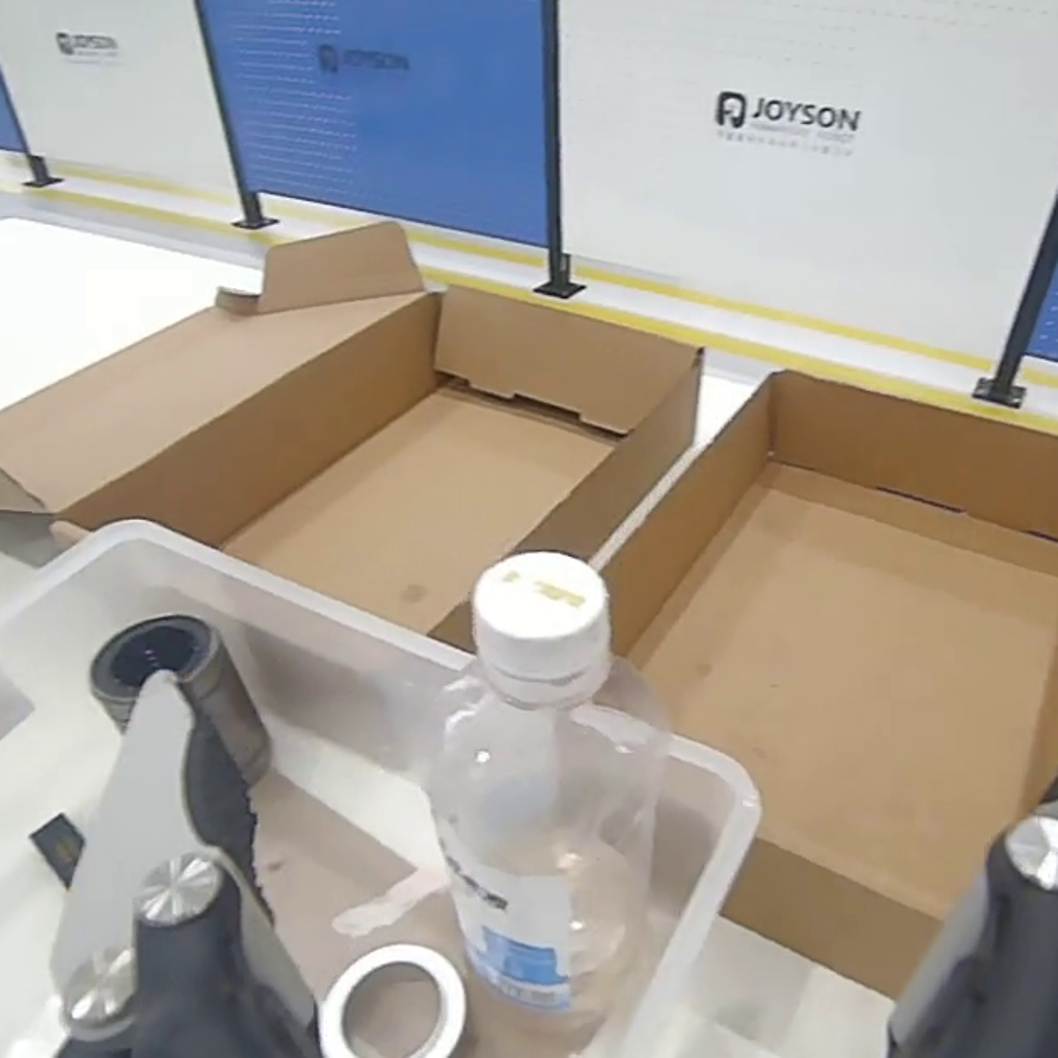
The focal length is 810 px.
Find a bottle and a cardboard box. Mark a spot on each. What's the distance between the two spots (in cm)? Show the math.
Bottle: at (550, 736), depth ≈ 19.2 cm
Cardboard box: at (886, 601), depth ≈ 44.8 cm
Offset across the image ≈ 17.2 cm
Depth offset = 44.8 − 19.2 = 25.6 cm
Distance = √(offset across the image² + depth offset²) = √(17.2² + 25.6²) = 30.8 cm
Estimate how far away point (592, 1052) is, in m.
0.284
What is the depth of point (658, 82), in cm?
204.7
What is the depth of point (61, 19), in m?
3.039
